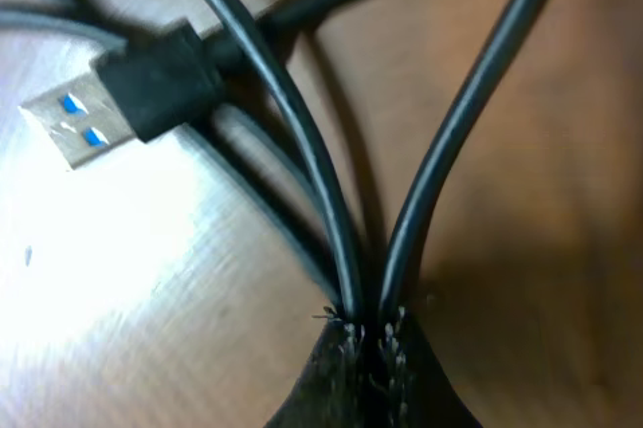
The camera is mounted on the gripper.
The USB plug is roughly 1.7 centimetres across.
